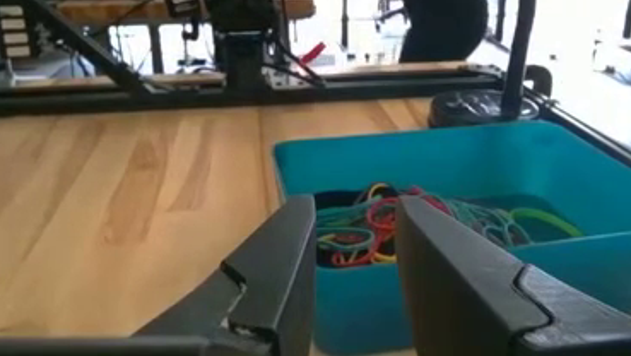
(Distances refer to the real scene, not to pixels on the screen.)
pixel x=291, y=132 to pixel x=293, y=308 straight line	59.2 cm
pixel x=578, y=28 depth estimate	389.8 cm
pixel x=589, y=101 distance from lens	341.3 cm
pixel x=529, y=170 z-depth	50.9 cm
farther from viewpoint pixel x=112, y=91 vs pixel x=291, y=132	Pixel x=112, y=91
camera-to-pixel x=293, y=308 distance	7.2 cm
depth reading for pixel x=43, y=21	68.6 cm
